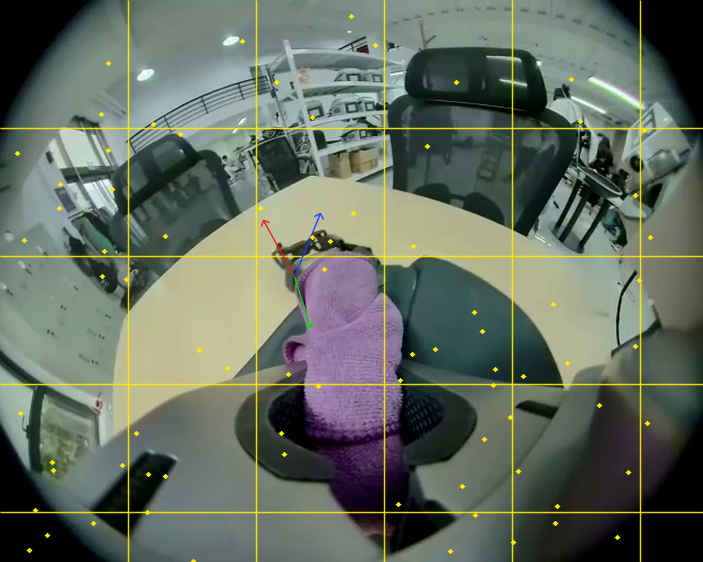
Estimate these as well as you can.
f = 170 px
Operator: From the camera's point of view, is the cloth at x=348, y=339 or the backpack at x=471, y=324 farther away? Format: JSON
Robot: {"result": "backpack"}
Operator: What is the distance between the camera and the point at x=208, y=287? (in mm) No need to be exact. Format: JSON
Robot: {"result_mm": 310}
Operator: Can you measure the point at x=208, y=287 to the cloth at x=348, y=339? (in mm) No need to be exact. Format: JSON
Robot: {"result_mm": 401}
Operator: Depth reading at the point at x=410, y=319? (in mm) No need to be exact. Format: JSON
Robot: {"result_mm": 126}
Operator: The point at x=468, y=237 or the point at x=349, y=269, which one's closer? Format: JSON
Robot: {"result": "point at x=349, y=269"}
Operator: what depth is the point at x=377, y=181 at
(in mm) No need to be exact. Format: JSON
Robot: {"result_mm": 2220}
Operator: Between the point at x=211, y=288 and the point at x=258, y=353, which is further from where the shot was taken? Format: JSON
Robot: {"result": "point at x=211, y=288"}
